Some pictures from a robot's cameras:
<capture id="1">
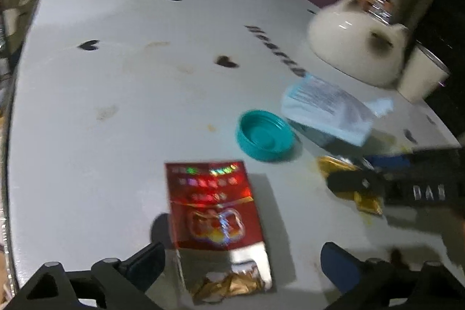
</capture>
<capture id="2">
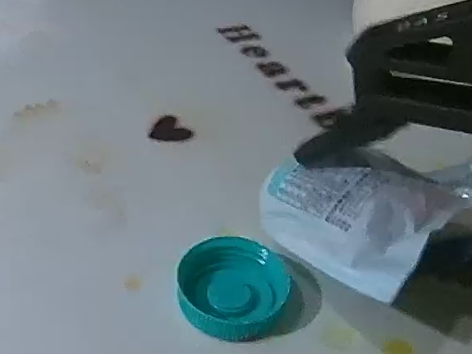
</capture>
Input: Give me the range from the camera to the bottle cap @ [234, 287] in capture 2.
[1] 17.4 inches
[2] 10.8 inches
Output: 2
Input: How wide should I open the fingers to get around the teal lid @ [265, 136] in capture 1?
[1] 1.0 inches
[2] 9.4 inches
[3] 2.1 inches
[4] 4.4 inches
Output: 3
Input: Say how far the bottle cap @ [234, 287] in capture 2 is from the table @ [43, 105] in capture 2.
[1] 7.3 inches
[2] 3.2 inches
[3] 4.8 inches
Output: 1
